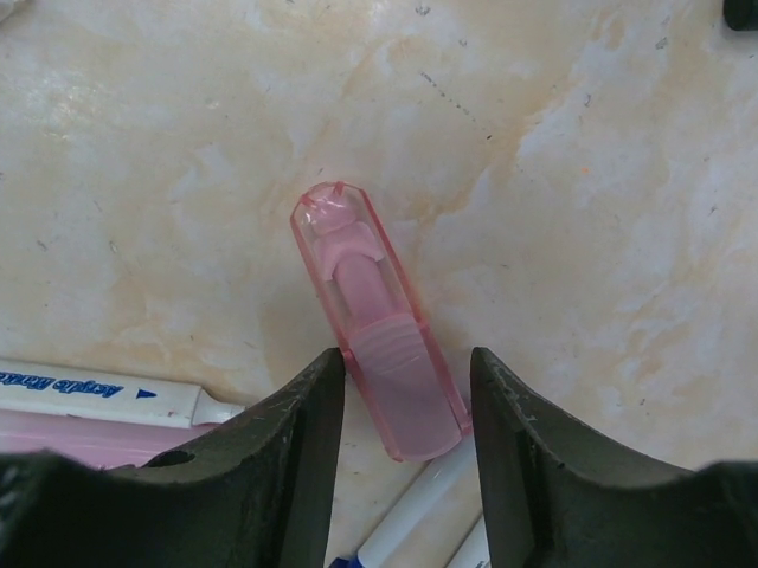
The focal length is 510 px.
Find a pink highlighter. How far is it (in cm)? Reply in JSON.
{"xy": [393, 357], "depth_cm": 13.8}
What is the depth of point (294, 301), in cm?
14.3
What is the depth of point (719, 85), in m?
0.133
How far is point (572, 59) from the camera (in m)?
0.127
